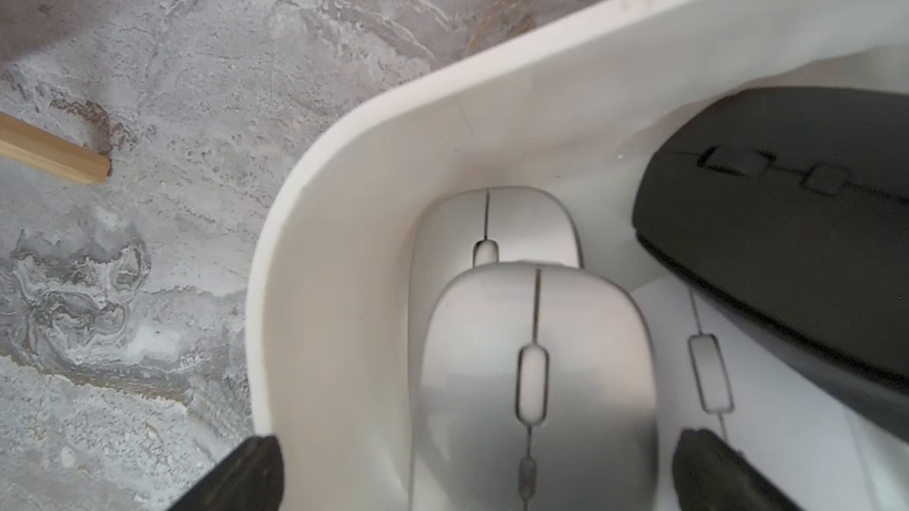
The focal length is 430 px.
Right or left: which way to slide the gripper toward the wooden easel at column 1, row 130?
To grasp the wooden easel at column 1, row 130, the jaws have to slide left.

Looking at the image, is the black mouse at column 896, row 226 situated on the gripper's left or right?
Relative to the end effector, the black mouse at column 896, row 226 falls on the right.

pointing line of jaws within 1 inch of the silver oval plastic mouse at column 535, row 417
yes

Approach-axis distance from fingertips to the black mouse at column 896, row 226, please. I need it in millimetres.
In the gripper's forward direction, the gap from the tips to the black mouse at column 896, row 226 measures 6 millimetres.

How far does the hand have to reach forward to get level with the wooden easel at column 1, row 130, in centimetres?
The approach-axis offset between the TCP and the wooden easel at column 1, row 130 is 10.9 centimetres.

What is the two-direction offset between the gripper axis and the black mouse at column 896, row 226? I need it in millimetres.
The alignment correction needed for the black mouse at column 896, row 226 in the gripper frame is 75 millimetres right and 49 millimetres up.

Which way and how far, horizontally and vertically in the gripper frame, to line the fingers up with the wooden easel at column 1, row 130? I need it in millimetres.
To line the gripper up with the wooden easel at column 1, row 130 in its own frame, it should move 196 millimetres left and 32 millimetres up.

